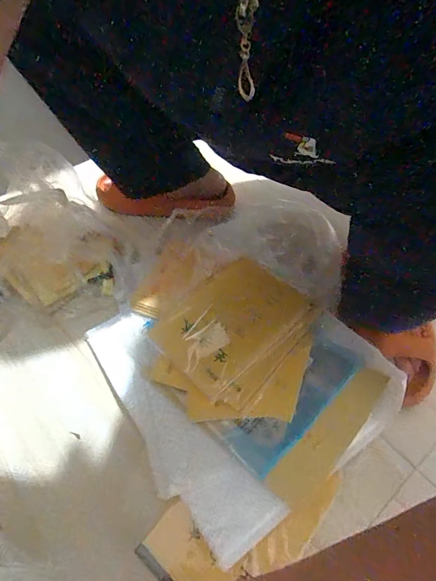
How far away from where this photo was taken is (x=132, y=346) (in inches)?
21.13

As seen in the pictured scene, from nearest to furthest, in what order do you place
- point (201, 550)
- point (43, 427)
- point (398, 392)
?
point (201, 550) → point (398, 392) → point (43, 427)

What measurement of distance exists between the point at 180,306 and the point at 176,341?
52 millimetres

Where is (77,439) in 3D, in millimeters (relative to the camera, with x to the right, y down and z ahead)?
(-183, 194, 489)

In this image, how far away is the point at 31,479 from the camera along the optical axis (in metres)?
0.462

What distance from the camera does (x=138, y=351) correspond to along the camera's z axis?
52.7 cm

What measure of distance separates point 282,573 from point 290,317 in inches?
13.28

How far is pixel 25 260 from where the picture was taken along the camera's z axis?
0.599 m

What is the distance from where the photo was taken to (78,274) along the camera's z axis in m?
0.609

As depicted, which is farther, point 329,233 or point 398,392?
point 329,233

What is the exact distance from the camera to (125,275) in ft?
1.995

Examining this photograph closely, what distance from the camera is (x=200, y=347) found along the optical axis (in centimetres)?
50.1

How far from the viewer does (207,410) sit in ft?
1.478

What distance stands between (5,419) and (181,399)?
0.254 metres

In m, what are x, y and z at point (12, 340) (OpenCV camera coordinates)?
(-0.312, 0.076, 0.571)

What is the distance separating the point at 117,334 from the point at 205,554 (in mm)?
302

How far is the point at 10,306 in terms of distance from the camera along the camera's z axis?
584 millimetres

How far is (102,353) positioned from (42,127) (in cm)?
34.7

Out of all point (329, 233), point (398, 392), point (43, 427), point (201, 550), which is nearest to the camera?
point (201, 550)

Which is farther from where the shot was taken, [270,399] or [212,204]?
[212,204]

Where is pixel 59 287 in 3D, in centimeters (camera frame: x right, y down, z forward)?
(-25.4, -0.5, 60.1)

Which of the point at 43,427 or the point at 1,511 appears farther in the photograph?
the point at 43,427
